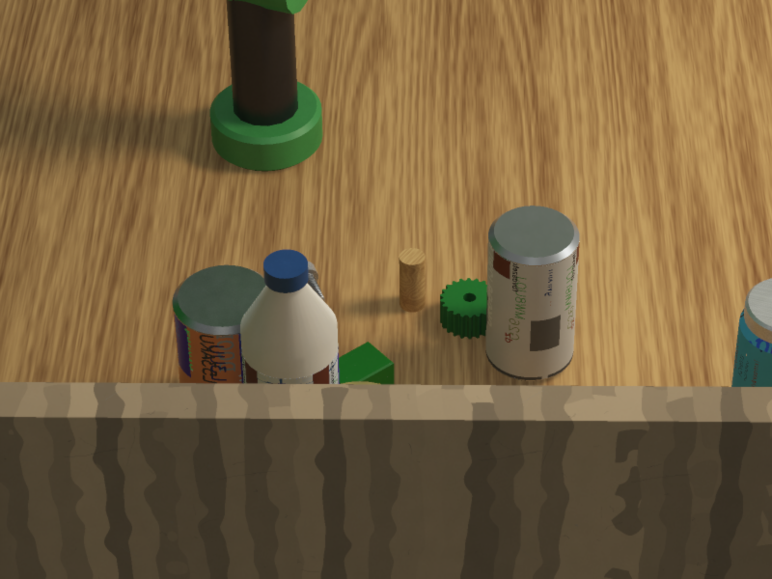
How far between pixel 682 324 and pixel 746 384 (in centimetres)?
16.0

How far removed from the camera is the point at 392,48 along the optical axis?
212.7 cm

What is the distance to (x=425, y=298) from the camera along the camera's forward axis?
187.2cm

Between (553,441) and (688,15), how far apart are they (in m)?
1.25

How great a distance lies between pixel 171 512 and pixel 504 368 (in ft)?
2.70

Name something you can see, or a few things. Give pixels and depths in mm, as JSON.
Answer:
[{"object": "cylinder", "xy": [412, 280], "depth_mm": 1847}, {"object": "can", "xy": [532, 292], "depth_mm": 1746}]

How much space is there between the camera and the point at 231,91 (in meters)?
2.02

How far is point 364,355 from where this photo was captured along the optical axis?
176.9cm

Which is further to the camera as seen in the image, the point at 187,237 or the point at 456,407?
the point at 187,237

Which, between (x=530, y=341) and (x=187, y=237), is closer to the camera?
(x=530, y=341)

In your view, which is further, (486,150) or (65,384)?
(486,150)

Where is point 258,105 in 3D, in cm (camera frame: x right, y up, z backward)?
(-10.4, 15.0, -197.6)

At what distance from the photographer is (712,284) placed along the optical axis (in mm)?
1890

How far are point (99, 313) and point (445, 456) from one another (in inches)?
36.64

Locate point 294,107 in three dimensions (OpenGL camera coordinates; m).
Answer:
(-0.075, 0.150, -1.998)

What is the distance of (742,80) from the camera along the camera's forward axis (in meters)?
2.09

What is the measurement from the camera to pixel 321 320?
1.65 meters

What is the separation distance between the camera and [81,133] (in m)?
2.04
